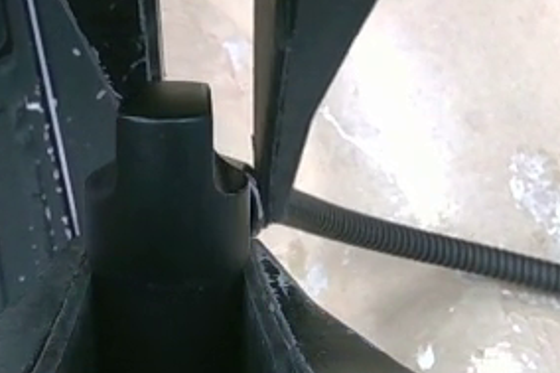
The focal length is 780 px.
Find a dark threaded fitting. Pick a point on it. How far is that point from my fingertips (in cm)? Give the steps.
Where the fingertips would meet: at (170, 251), depth: about 14.9 cm
Dark threaded fitting: at (172, 235), depth: about 10.9 cm
Forward = object depth - fingertip depth = 10.9 - 14.9 = -4.0 cm
Right of the fingertips: about 0.1 cm
Down from the fingertips: about -0.7 cm
Straight-line distance = sqrt(forward^2 + right^2 + down^2) = sqrt((-4.0)^2 + 0.1^2 + (-0.7)^2) = 4.1 cm
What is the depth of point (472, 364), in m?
0.341
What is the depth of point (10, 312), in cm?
10.2
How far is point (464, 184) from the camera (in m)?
0.369
